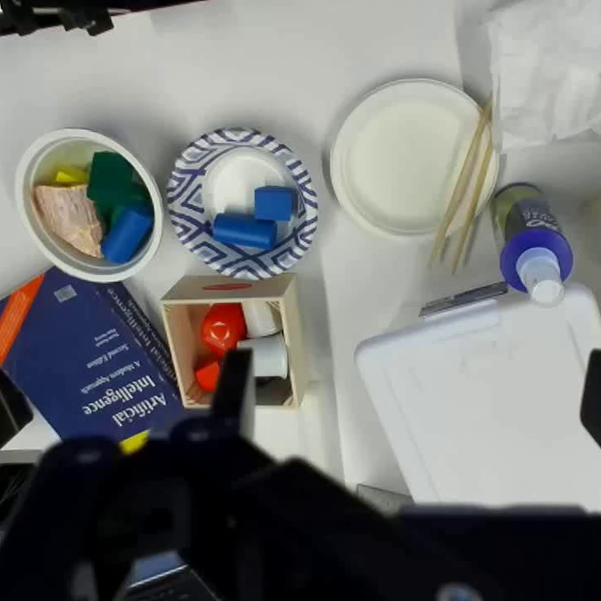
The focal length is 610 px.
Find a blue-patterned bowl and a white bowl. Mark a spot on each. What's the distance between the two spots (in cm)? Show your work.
Blue-patterned bowl: at (248, 264), depth ≈ 62.5 cm
White bowl: at (66, 148), depth ≈ 58.8 cm
Offset in the image plane ≈ 20.3 cm
Depth offset = 62.5 − 58.8 = 3.7 cm
Total distance = √(offset in the image plane² + depth offset²) = √(20.3² + 3.7²) = 20.6 cm
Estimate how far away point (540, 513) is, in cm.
9.7
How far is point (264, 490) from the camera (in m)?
0.091
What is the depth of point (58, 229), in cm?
63.4
